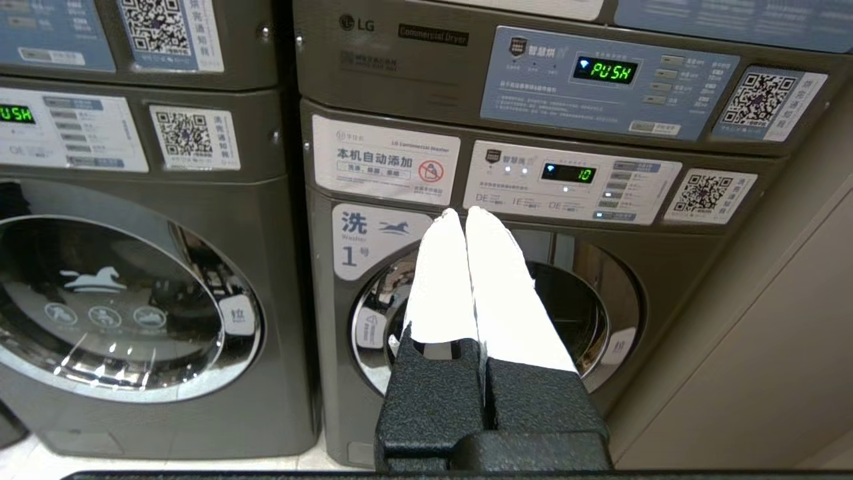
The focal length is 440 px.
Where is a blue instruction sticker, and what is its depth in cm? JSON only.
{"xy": [170, 25], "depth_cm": 48.0}
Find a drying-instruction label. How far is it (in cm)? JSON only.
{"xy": [380, 162], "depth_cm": 57.2}
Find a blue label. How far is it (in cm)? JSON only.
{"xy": [795, 24], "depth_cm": 46.6}
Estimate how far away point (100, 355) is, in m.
0.835
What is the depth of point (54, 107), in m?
0.521
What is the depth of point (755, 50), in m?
0.480
